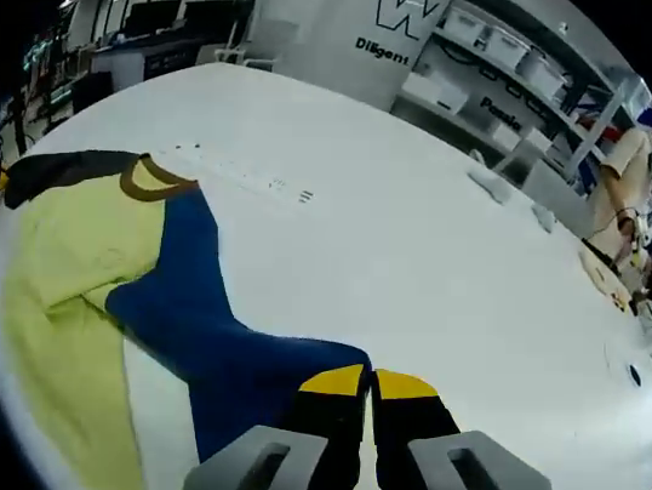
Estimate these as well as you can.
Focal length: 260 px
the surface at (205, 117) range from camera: 420 millimeters
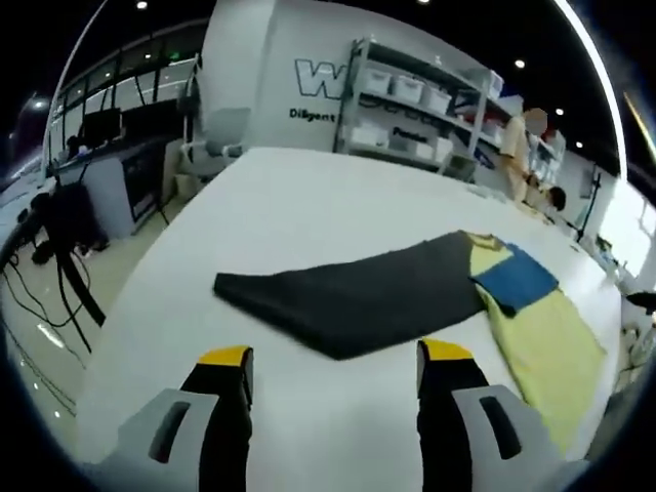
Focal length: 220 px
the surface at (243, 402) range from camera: 64 millimeters
